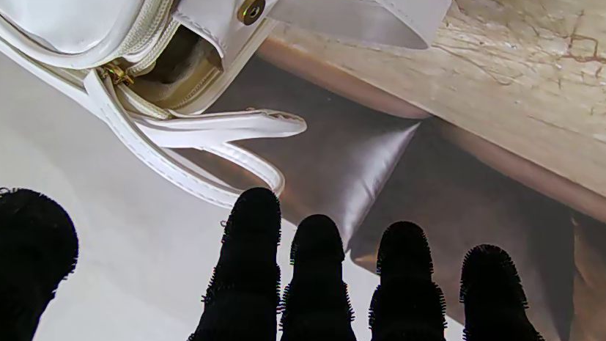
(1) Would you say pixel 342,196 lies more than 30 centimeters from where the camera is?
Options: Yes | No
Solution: Yes
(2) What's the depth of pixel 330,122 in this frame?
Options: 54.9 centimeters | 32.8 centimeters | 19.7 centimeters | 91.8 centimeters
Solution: 54.9 centimeters
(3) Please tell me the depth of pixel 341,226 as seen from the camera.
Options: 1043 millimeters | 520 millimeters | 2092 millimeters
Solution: 520 millimeters
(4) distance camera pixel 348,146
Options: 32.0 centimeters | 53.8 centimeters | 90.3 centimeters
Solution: 53.8 centimeters
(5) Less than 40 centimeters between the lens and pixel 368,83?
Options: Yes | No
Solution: No
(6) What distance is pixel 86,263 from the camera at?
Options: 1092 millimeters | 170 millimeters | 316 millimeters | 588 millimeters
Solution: 588 millimeters
